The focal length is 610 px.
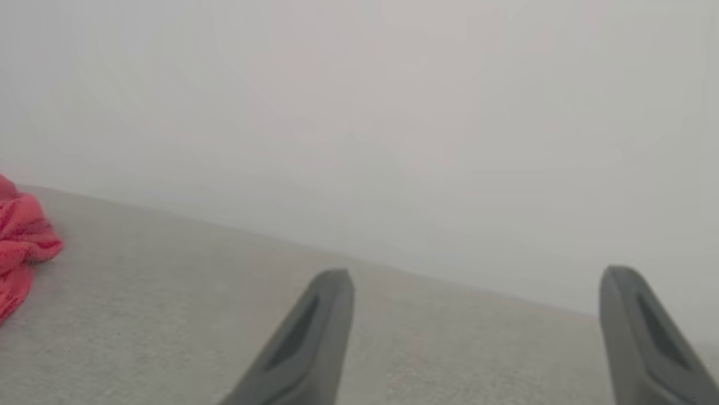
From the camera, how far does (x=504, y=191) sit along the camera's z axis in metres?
0.497

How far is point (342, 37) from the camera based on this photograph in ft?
1.667

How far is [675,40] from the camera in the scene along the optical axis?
1.290 feet

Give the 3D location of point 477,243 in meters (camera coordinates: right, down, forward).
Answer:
(0.104, 0.036, 0.528)

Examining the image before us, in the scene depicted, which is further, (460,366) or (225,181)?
(225,181)

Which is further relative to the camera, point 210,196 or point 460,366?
point 210,196

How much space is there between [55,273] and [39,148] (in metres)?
0.308

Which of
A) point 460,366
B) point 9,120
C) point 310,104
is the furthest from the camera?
point 9,120

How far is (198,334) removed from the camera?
392mm

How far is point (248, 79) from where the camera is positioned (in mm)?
565

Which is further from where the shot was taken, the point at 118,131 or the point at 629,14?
the point at 118,131

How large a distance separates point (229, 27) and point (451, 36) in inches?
8.07

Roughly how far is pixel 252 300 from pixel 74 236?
188mm

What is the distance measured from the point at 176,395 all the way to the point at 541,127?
311mm

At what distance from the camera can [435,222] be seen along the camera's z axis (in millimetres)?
538

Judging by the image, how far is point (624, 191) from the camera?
0.452 metres

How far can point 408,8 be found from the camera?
471mm

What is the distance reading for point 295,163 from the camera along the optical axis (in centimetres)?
57.9

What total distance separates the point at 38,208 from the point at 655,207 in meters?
0.447

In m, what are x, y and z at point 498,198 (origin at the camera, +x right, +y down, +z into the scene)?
(0.117, -0.003, 0.503)

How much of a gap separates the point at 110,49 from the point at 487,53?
1.230 ft

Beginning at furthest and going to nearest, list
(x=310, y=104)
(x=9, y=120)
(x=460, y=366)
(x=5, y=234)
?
(x=9, y=120) > (x=310, y=104) > (x=5, y=234) > (x=460, y=366)

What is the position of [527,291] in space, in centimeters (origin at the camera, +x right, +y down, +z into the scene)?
(14.8, 7.9, 52.3)
